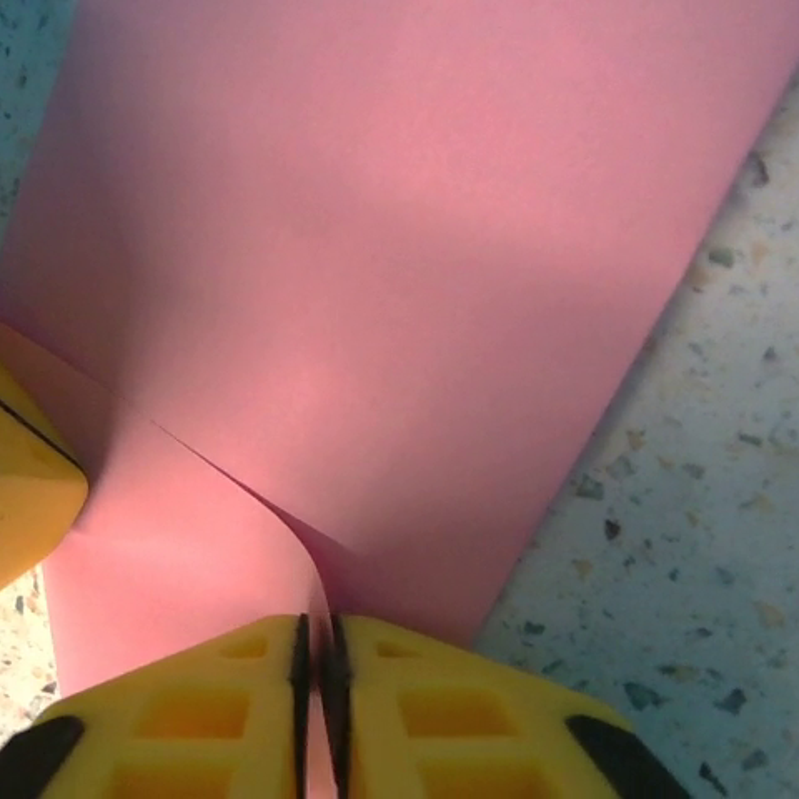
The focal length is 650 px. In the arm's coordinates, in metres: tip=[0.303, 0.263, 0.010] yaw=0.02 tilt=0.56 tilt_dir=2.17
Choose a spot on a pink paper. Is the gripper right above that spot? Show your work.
Pink paper: pixel (370, 245)
Spot straight below the gripper: (326, 642)
Offset right in the picture ≈ 0.008 m
Offset up in the picture ≈ 0.057 m
Picture right, in the arm's axes = (cos(yaw), sin(yaw)) = (cos(0.02), sin(0.02)) = (1.000, 0.020)
Picture up, in the arm's axes = (-sin(yaw), cos(yaw)) = (-0.020, 1.000)
Move = offset right × picture right + offset up × picture up = 0.008 × (1.000, 0.020) + 0.057 × (-0.020, 1.000) = (0.007, 0.057) m
Target = tip + move = (0.303, 0.263) + (0.007, 0.057) = (0.310, 0.320) m
Distance to move = √(0.007² + 0.057²) = 0.057 m
Lined up (within 0.02 m)? 0.057 ≥ 0.02, so no
